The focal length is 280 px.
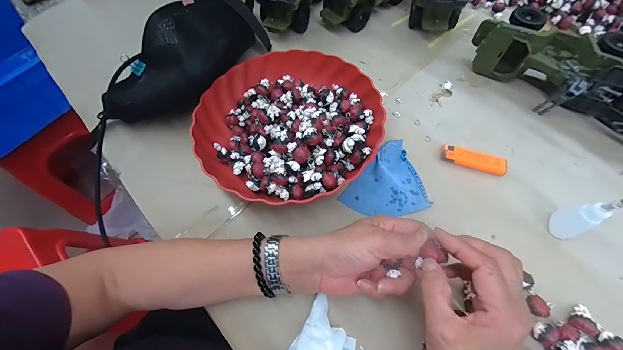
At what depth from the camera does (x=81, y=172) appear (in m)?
1.21

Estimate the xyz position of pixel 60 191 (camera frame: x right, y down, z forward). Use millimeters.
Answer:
(-858, 55, 957)

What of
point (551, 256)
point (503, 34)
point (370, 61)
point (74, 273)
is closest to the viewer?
point (74, 273)

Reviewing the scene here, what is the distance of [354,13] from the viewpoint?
1.591 feet

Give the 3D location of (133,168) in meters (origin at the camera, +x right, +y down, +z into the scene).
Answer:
(-0.249, -0.009, 0.391)

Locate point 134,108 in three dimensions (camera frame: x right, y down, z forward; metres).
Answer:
(-0.247, -0.094, 0.391)

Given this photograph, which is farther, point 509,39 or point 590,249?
point 509,39

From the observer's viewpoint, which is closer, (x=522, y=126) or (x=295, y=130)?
(x=295, y=130)

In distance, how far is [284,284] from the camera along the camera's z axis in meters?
0.28

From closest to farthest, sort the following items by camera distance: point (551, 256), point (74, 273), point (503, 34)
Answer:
point (74, 273)
point (551, 256)
point (503, 34)

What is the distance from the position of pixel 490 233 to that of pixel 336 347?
224 mm

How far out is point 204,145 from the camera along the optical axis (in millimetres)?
359

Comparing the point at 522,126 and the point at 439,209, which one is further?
the point at 522,126

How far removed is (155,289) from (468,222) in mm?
359

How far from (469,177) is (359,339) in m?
0.24

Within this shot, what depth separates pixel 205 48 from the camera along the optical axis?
1.176 ft

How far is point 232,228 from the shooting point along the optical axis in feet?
1.15

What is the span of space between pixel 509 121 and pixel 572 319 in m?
0.26

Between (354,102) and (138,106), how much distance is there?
0.30 metres

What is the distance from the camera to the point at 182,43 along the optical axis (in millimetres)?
368

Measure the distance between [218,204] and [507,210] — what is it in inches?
14.22

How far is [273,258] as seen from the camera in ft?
0.90

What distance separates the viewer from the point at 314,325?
0.29m
